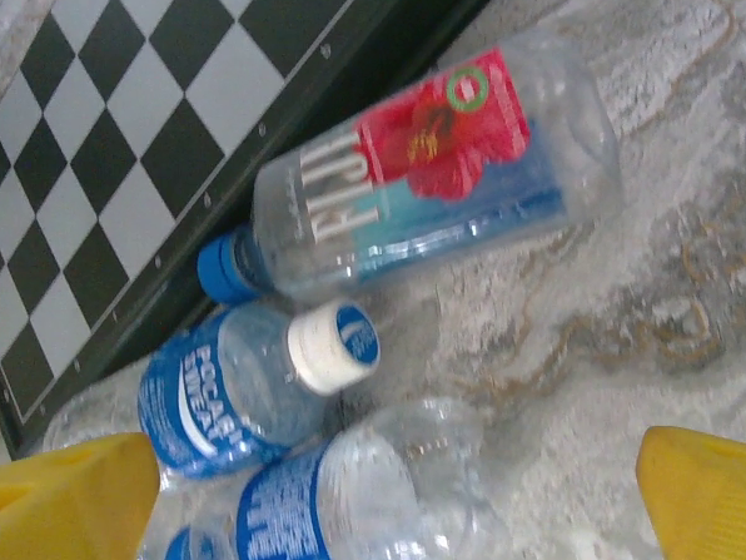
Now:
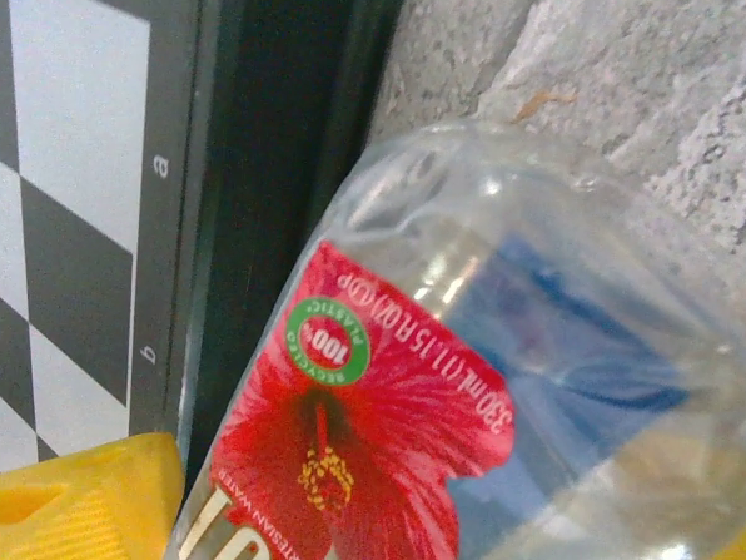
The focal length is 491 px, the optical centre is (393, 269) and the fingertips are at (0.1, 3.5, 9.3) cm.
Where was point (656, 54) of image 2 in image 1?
[621, 27]
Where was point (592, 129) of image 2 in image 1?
[584, 48]
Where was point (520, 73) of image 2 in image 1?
[563, 14]
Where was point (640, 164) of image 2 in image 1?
[597, 70]
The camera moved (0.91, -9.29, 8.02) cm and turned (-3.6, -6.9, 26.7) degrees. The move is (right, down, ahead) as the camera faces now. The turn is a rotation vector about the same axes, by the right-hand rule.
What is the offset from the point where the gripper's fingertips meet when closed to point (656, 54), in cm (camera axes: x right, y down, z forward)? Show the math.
Match in image 1: (621, 27)
Lens distortion: small
With the camera's turn undone = (621, 27) rotated by (3.6, 6.9, -26.7) degrees = (549, -125)
Parallax in y = -125 - 54 = -179 px
Pixels from centre = -125 - 269 = -394 px
Depth = (focal length * move down - pixels from centre * move ahead) / parallax = (491 * (-9.29) - (-394) * 8.02) / (-179) = (-4561.39 - (-3159.88)) / (-179) = -1401.51 / (-179) = 7.8 cm
Right of the camera = (x - centre x) * depth / focal length = (656 - 393) * 7.8 / 491 = 4.2 cm
Down from the camera = (y - centre y) * depth / focal length = (54 - 269) * 7.8 / 491 = -3.4 cm
Offset = (right, down, depth) - fingertips = (4.2, -3.4, 7.8) - (0.1, 3.5, 9.3) = (4.1, -6.9, -1.5) cm
Between the fingers? no
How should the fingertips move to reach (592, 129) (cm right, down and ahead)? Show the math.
Match in image 1: (584, 48)
Lens distortion: small
With the camera's turn undone = (584, 48) rotated by (3.6, 6.9, -26.7) degrees = (522, -82)
Parallax in y = -82 - 129 = -211 px
Pixels from centre = -82 - 269 = -351 px
Depth = (focal length * move down - pixels from centre * move ahead) / parallax = (491 * (-9.29) - (-351) * 8.02) / (-211) = (-4561.39 - (-2815.02)) / (-211) = -1746.37 / (-211) = 8.3 cm
Right of the camera = (x - centre x) * depth / focal length = (592 - 393) * 8.3 / 491 = 3.4 cm
Down from the camera = (y - centre y) * depth / focal length = (129 - 269) * 8.3 / 491 = -2.4 cm
Offset = (right, down, depth) - fingertips = (3.4, -2.4, 8.3) - (0.1, 3.5, 9.3) = (3.3, -5.9, -1.0) cm
Between the fingers? no
